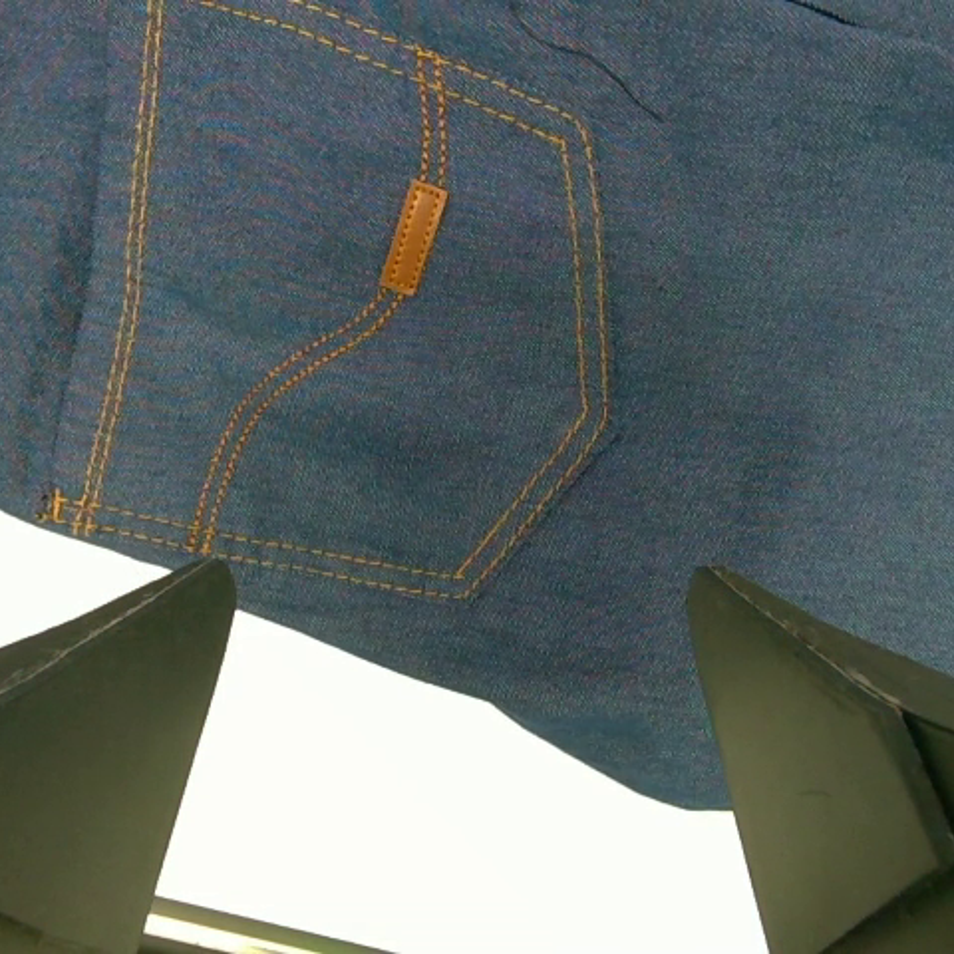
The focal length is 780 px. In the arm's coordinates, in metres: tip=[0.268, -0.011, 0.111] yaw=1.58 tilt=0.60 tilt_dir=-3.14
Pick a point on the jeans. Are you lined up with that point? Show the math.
Jeans: at (764, 299)
Where the gripper would land, going straight down: (470, 465)
Offset right in the picture ≈ 0.084 m
Offset up in the picture ≈ 0.049 m
Picture right, in the arm's axes = (cos(yaw), sin(yaw)) = (cos(1.58), sin(1.58)) = (-0.009, 1.000)
Picture up, in the arm's axes = (-sin(yaw), cos(yaw)) = (-1.000, -0.009)
Move = offset right × picture right + offset up × picture up = 0.084 × (-0.009, 1.000) + 0.049 × (-1.000, -0.009) = (-0.050, 0.084) m
Target = tip + move = (0.268, -0.011) + (-0.050, 0.084) = (0.218, 0.073) m
Distance to move = √((-0.050)² + 0.084²) = 0.098 m
Lined up (within 0.02 m)? 0.098 ≥ 0.02, so no
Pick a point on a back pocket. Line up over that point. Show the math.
Back pocket: at (340, 376)
Where the gripper would land, going straight down: (470, 465)
Offset right in the picture ≈ -0.037 m
Offset up in the picture ≈ 0.026 m
Picture right, in the arm's axes = (cos(yaw), sin(yaw)) = (cos(1.58), sin(1.58)) = (-0.009, 1.000)
Picture up, in the arm's axes = (-sin(yaw), cos(yaw)) = (-1.000, -0.009)
Move = offset right × picture right + offset up × picture up = -0.037 × (-0.009, 1.000) + 0.026 × (-1.000, -0.009) = (-0.026, -0.037) m
Target = tip + move = (0.268, -0.011) + (-0.026, -0.037) = (0.242, -0.048) m
Distance to move = √((-0.026)² + (-0.037)²) = 0.045 m
Lined up already (within 0.02 m)? 0.045 ≥ 0.02, so no
